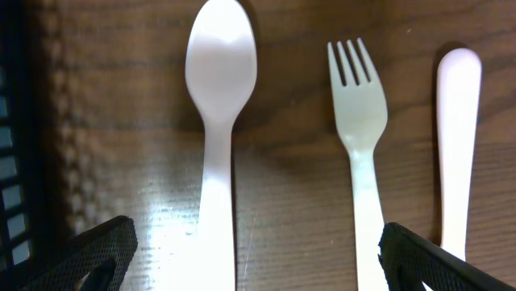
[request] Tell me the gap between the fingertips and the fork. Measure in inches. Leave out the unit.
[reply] 3.2
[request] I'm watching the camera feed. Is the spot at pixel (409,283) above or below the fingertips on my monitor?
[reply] below
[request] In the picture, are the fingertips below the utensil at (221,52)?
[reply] yes
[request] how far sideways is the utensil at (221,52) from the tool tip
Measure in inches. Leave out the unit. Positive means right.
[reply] -0.6
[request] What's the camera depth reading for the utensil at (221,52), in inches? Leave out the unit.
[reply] 4.8
